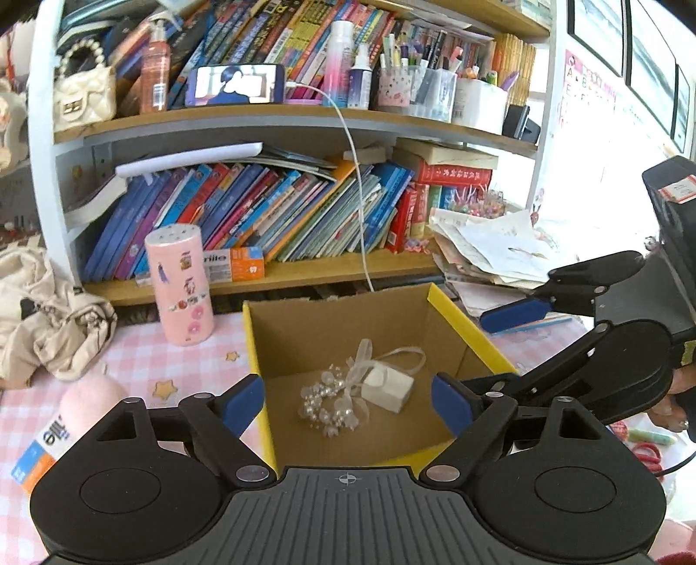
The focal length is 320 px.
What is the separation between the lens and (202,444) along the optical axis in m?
0.070

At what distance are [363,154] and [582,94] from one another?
3.582 ft

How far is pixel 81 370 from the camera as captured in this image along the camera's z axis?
34.8cm

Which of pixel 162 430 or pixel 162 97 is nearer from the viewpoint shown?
pixel 162 430

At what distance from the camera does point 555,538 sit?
0.117ft

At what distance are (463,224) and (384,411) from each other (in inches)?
17.50

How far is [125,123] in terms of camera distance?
0.327 meters

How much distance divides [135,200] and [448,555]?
596 millimetres

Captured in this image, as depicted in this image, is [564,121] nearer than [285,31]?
No

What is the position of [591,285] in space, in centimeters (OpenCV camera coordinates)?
(15.3, -1.0, 16.4)

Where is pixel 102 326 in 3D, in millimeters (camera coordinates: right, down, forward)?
(-379, 39, 393)

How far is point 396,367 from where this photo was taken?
42.2 cm

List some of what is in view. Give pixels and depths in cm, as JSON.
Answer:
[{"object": "soft white block", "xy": [388, 386], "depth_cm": 37.4}, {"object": "cardboard box", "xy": [461, 324], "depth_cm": 35.7}]

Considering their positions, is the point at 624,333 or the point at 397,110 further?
the point at 397,110

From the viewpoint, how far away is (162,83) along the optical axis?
32.9 centimetres

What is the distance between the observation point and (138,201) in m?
0.451

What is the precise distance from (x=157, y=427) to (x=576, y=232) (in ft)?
4.573

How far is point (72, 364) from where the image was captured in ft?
1.136
